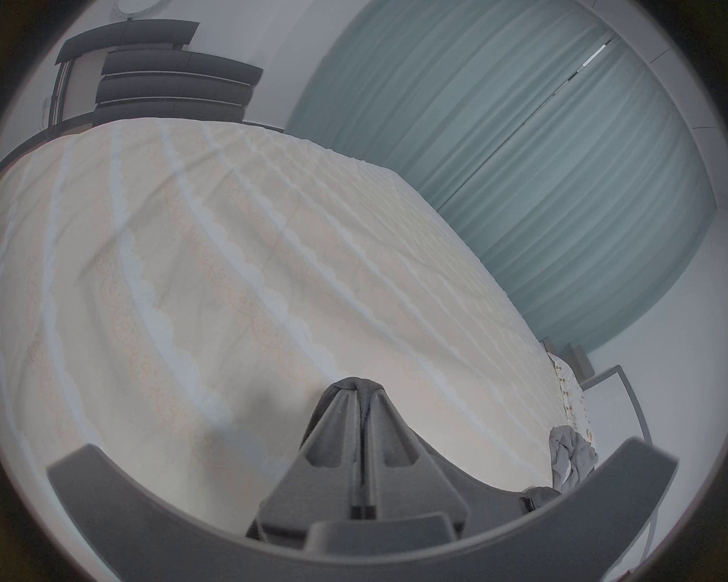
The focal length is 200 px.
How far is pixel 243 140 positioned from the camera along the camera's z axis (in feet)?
0.860

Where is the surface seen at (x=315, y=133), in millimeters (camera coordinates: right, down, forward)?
(-419, -1366, 1394)

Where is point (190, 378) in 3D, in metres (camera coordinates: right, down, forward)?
(-0.099, 0.050, 0.083)

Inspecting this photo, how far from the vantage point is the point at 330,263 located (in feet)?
0.701

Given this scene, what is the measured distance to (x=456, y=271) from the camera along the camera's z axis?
505 mm

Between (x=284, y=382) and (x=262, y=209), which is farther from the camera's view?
(x=262, y=209)

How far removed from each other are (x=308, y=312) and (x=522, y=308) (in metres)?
1.565

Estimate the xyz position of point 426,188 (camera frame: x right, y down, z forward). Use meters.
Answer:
(0.423, -0.689, 1.193)

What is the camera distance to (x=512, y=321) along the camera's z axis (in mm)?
663

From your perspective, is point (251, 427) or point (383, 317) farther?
point (383, 317)

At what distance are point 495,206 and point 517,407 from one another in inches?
46.48

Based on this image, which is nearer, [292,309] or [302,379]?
[302,379]

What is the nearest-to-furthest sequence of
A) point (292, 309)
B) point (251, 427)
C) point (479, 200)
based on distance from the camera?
point (251, 427), point (292, 309), point (479, 200)

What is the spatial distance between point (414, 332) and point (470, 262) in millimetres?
645

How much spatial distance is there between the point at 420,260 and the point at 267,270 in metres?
0.295

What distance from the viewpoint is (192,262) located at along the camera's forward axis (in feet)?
0.391

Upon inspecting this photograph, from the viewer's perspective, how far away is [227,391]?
93 millimetres

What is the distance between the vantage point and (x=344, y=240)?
0.841 ft

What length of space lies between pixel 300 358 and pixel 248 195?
194 mm

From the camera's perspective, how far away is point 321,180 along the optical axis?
0.340 meters

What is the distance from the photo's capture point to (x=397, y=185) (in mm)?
769

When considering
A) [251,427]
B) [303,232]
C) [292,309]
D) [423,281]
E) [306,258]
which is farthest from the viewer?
[423,281]

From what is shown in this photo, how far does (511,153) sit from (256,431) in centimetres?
151.4
